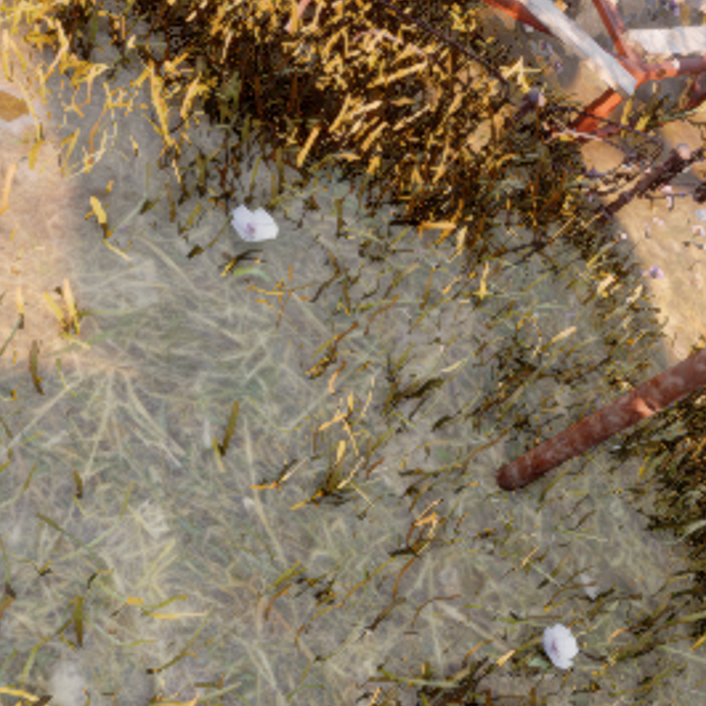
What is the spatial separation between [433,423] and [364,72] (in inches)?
113

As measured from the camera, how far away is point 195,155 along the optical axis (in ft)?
17.7

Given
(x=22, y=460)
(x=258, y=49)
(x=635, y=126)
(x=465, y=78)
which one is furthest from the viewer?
(x=635, y=126)

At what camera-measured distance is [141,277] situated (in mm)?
4675

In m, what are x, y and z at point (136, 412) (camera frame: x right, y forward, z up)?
(-1.04, 4.17, -0.31)

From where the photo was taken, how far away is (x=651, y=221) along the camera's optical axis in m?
9.81

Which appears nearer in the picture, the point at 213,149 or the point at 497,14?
the point at 213,149

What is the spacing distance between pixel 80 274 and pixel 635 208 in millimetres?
7169

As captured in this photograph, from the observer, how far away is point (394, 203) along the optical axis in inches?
228

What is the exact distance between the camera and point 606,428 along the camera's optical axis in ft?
14.3

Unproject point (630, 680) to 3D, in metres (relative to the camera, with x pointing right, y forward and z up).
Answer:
(1.61, 4.65, -1.91)

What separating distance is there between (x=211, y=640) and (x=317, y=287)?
228 centimetres

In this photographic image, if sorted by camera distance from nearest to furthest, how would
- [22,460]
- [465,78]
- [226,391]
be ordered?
[22,460] < [226,391] < [465,78]

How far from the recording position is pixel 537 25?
8.04 meters

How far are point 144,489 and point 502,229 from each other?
366 cm

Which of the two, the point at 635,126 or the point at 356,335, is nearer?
the point at 356,335

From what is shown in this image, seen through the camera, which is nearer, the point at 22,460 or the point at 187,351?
the point at 22,460

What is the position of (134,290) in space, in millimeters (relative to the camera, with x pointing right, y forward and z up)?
(-1138, 4598, 297)

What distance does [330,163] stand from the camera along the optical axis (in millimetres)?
5585

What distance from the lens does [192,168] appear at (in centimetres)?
504

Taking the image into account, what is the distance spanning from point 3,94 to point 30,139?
0.32m

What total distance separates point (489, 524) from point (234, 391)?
1.63m

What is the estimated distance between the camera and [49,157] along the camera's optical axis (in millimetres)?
4823
